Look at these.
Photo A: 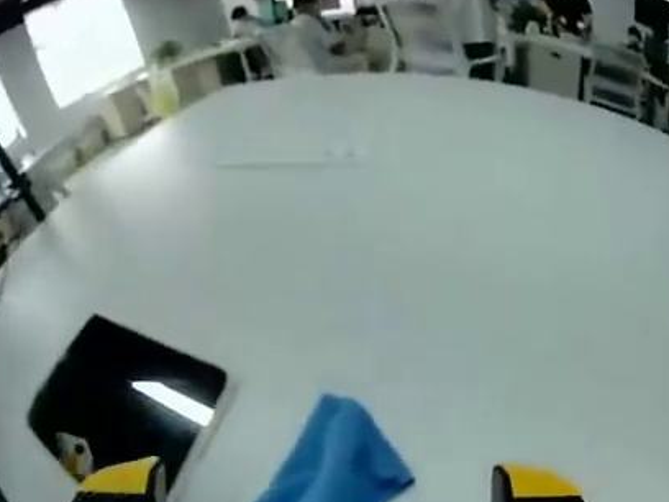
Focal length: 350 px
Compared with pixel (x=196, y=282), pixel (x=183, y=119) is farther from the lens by 572 mm.
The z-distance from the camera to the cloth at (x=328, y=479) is 170 mm.
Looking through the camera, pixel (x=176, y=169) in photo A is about 614 mm away.
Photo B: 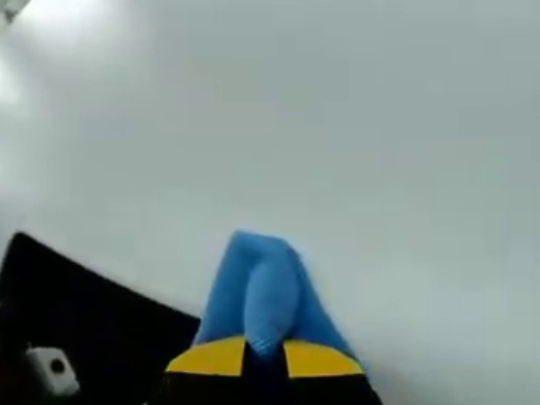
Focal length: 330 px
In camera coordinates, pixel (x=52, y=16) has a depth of 382 mm.
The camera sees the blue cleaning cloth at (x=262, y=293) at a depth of 118 mm.
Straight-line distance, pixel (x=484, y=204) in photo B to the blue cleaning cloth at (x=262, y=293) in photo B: 112 mm.
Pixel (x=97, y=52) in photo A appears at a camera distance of 3513 mm.
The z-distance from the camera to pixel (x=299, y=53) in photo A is 1953 mm.
